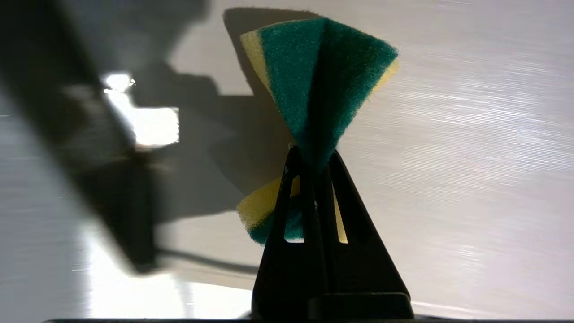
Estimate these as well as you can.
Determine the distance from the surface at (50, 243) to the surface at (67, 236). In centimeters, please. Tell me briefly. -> The surface at (50, 243) and the surface at (67, 236) sit about 1.0 centimeters from each other.
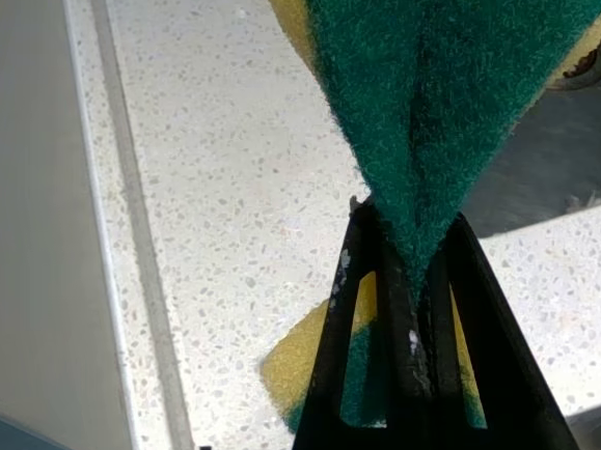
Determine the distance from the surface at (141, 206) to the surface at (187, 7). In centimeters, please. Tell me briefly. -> The surface at (141, 206) and the surface at (187, 7) sit about 16.0 centimeters from each other.
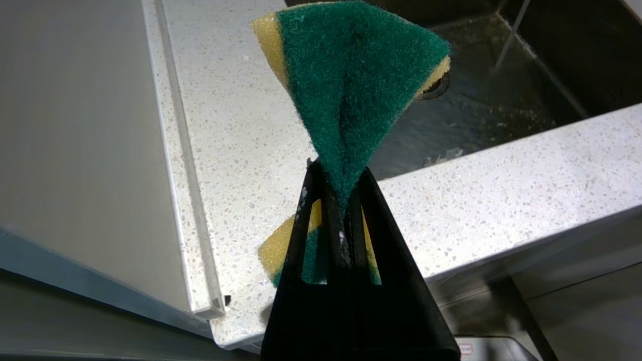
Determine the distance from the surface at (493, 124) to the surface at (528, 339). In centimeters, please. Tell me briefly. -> The surface at (493, 124) and the surface at (528, 339) sit about 64.7 centimeters from each other.
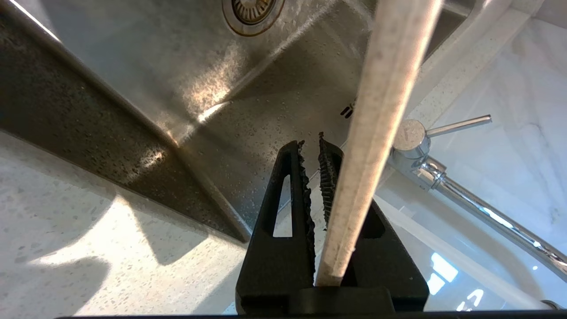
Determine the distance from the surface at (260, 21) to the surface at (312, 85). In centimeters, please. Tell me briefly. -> The surface at (260, 21) and the surface at (312, 85) sit about 12.3 centimeters from each other.
